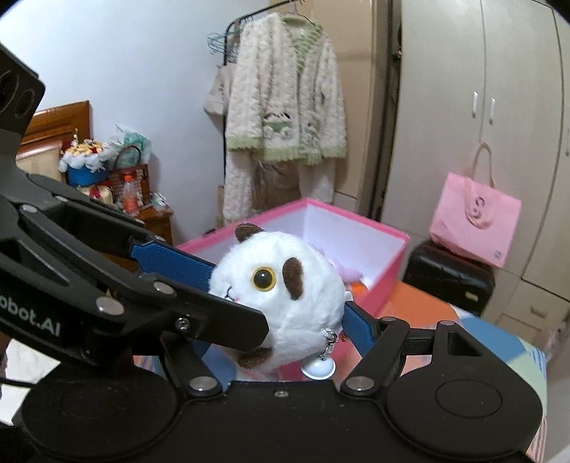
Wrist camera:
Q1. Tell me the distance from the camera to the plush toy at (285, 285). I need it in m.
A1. 0.118 meters.

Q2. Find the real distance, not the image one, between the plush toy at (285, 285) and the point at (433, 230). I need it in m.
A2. 0.917 meters.

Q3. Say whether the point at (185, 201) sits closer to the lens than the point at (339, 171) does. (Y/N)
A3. N.

